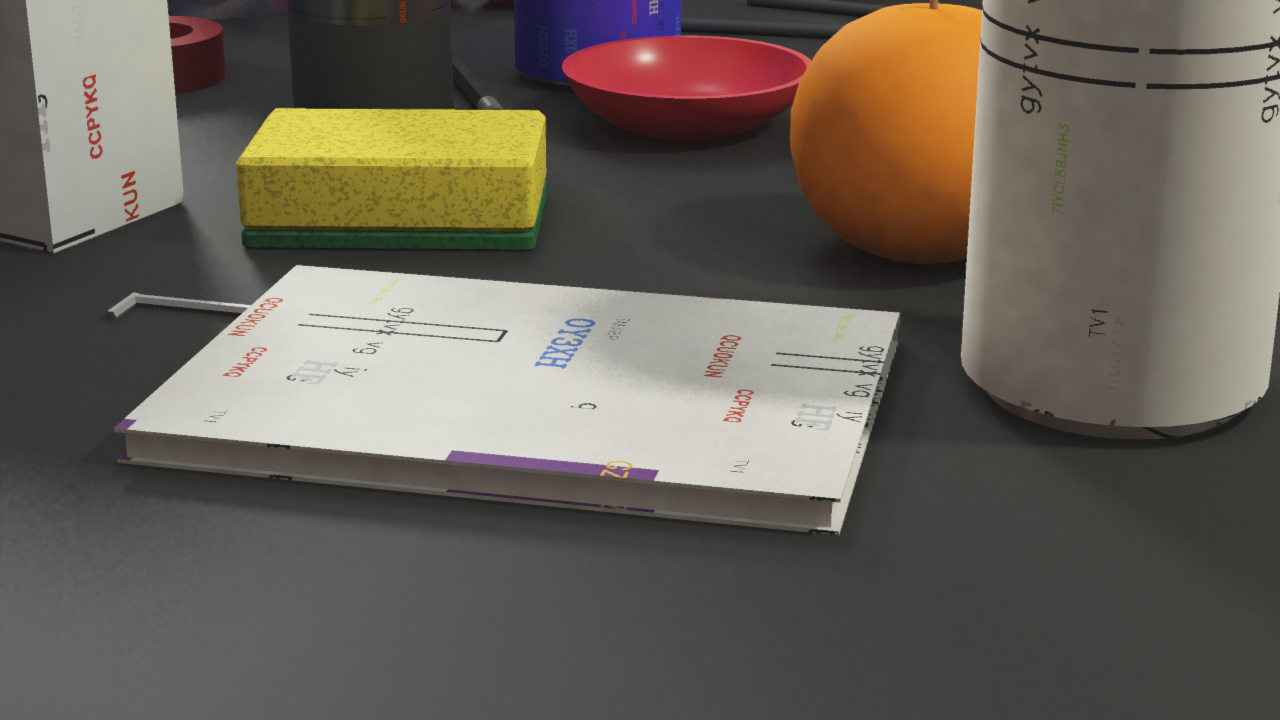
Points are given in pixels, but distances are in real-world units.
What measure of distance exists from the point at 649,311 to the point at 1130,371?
0.14 metres

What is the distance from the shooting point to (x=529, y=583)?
452 mm

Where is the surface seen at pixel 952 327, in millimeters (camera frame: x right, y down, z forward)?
(87, -9, 591)

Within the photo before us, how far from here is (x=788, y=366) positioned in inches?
21.28

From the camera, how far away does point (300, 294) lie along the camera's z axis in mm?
589

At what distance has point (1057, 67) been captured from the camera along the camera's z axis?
490mm

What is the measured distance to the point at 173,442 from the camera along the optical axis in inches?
19.86

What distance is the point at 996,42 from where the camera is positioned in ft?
1.66

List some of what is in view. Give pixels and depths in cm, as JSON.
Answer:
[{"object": "hex key", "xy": [174, 305], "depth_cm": 60.2}, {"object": "book", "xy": [533, 397], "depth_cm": 52.2}]

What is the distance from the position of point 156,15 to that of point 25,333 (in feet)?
0.43

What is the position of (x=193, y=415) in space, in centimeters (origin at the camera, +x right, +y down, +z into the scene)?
(-10.8, 1.3, 51.2)

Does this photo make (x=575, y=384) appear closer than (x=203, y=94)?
Yes

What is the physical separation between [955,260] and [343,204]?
0.19 m

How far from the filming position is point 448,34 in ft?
2.56

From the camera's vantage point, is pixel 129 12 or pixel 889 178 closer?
pixel 889 178

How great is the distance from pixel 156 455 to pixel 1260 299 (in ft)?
0.88

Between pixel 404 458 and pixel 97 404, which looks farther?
pixel 97 404

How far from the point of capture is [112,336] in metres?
0.58
